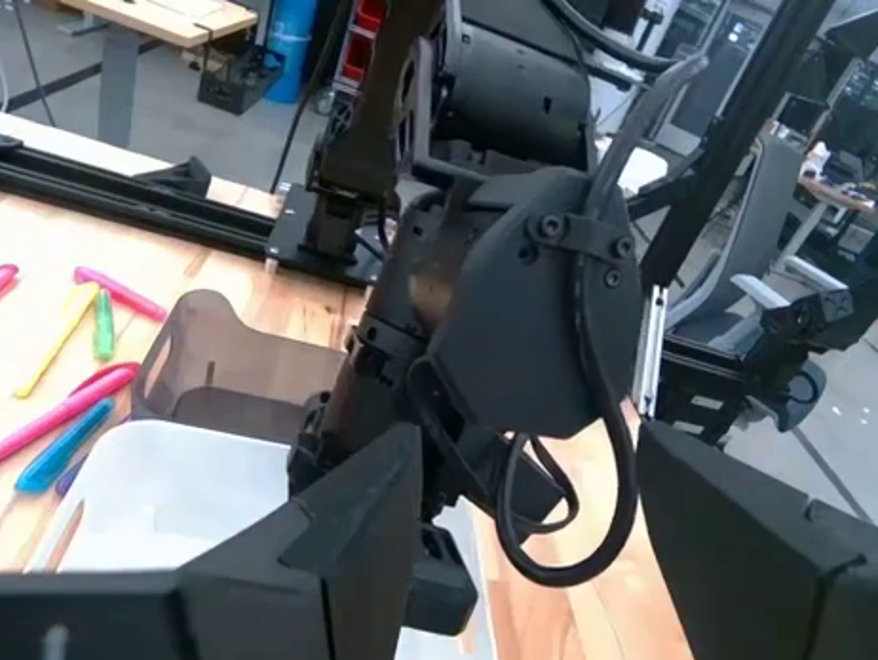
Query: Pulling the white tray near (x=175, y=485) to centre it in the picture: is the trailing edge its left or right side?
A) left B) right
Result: A
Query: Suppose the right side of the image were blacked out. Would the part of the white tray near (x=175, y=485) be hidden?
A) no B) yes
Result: A
